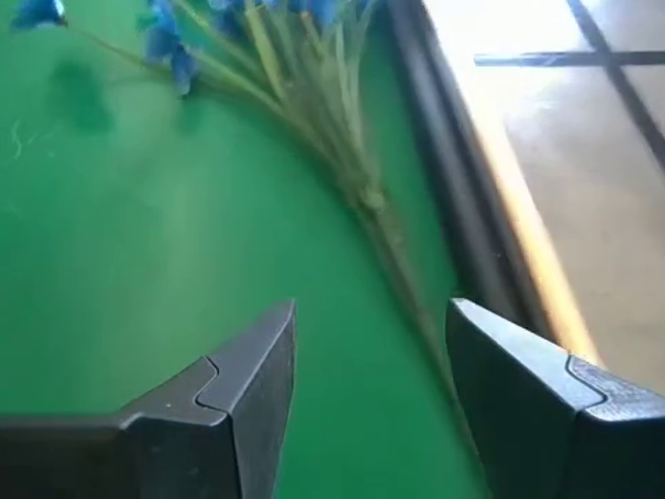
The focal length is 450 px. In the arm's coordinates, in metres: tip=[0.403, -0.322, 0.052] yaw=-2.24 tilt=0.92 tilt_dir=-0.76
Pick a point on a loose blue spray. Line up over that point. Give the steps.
Loose blue spray: at (302, 83)
Spot straight below the gripper: (354, 378)
Error right in the image ≈ -0.023 m
Error up in the image ≈ 0.124 m
Image right, in the arm's axes = (cos(yaw), sin(yaw)) = (cos(-2.24), sin(-2.24)) = (-0.620, -0.784)
Image up, in the arm's axes = (-sin(yaw), cos(yaw)) = (0.784, -0.620)
Move = error right × image right + error up × image up = -0.023 × (-0.620, -0.784) + 0.124 × (0.784, -0.620) = (0.111, -0.059) m
Target = tip + move = (0.403, -0.322) + (0.111, -0.059) = (0.514, -0.381) m
Length of the move = √(0.111² + (-0.059)²) = 0.126 m
Lined up before moving (within 0.02 m)? 0.126 ≥ 0.02, so no
